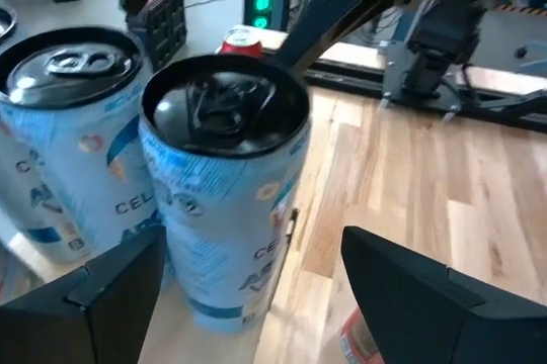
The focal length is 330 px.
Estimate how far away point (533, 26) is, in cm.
249.9
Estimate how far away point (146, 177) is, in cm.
14.0
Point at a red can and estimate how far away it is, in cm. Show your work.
Pixel: (242, 43)
Opposite edges: (224, 39), (261, 44)
Size in the image = √((261 - 224)² + (44 - 39)²) = 37 px
Real size ≈ 5.7 cm
Distance = focal length × real size / size in the image = 330 × 5.7 / 37 = 50.8 cm
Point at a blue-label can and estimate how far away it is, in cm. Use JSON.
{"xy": [69, 77], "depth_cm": 11.4}
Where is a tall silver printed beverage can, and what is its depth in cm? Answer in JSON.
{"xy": [224, 121], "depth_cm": 9.7}
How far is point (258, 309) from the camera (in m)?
0.189
